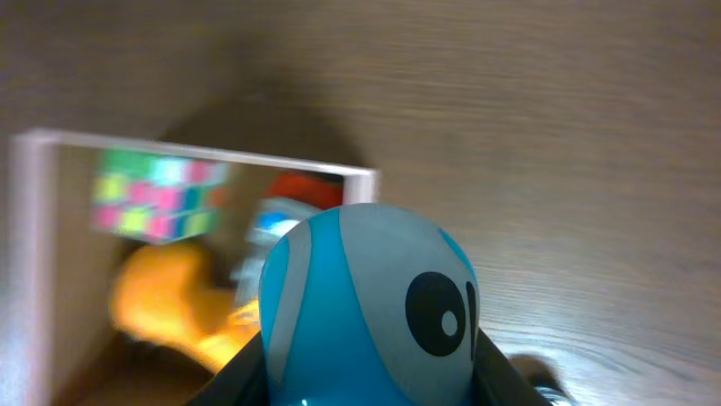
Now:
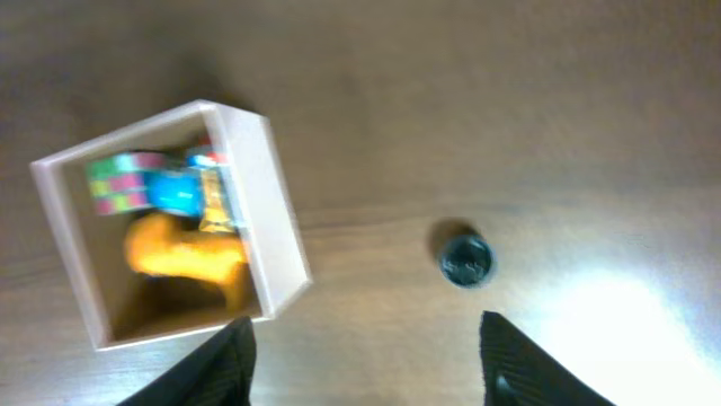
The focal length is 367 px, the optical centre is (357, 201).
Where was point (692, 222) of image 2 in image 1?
out of view
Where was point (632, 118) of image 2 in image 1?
out of view
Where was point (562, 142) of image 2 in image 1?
[700, 305]
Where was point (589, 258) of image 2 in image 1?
out of view
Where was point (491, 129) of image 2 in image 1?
[617, 263]
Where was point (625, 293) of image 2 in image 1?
out of view
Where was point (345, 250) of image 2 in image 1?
hidden
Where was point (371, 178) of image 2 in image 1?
hidden
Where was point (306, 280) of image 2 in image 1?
hidden
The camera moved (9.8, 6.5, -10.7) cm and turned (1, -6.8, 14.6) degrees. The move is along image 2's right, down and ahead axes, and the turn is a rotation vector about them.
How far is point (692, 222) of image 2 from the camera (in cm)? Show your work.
Match in image 1: out of view, so can't triangulate
Depth by eye ≈ 32.2 cm
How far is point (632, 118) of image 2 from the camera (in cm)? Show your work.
Match in image 1: out of view, so can't triangulate
Depth by eye ≈ 32.3 cm
